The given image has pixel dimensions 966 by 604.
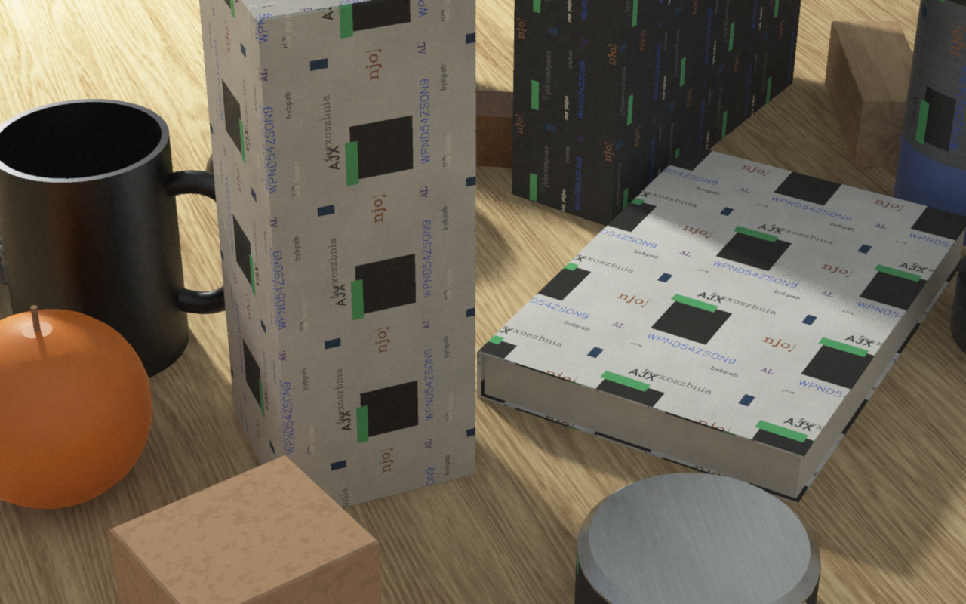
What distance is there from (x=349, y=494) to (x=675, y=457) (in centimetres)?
13.2

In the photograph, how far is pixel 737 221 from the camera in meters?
0.86

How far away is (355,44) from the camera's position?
0.62 metres

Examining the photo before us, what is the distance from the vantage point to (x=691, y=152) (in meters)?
0.92

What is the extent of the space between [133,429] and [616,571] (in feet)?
0.63

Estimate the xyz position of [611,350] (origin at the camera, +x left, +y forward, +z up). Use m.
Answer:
(-0.053, 0.768, -0.020)

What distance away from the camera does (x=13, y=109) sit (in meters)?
1.00

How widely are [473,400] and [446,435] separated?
0.058 feet

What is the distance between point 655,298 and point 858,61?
0.24 m

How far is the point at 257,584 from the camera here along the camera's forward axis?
587mm

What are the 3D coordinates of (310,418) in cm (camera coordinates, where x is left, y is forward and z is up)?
(6.4, 68.9, -4.3)

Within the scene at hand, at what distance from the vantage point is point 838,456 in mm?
747

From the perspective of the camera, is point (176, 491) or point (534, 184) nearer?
point (176, 491)

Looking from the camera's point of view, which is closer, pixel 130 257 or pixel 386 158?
pixel 386 158

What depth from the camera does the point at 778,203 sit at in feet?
2.86

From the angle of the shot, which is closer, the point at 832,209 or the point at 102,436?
the point at 102,436

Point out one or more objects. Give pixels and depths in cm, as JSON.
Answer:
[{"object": "block", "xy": [869, 87], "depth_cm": 94.3}, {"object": "mug", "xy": [100, 222], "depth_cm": 74.3}]

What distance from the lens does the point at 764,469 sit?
724 mm
